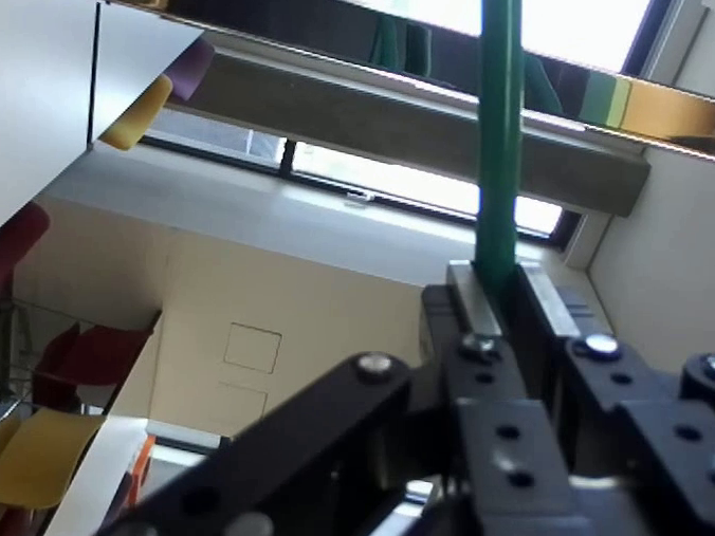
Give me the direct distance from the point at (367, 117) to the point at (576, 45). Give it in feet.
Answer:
Looks like 4 feet.
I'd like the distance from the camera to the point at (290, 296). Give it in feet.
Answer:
It's 11 feet away.
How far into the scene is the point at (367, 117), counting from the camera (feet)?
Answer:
11 feet, roughly.
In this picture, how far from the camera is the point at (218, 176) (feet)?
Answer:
About 13 feet.
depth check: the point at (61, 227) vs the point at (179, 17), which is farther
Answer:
The point at (61, 227) is further away.
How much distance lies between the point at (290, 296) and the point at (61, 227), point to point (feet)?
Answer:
Roughly 4 feet in a straight line.
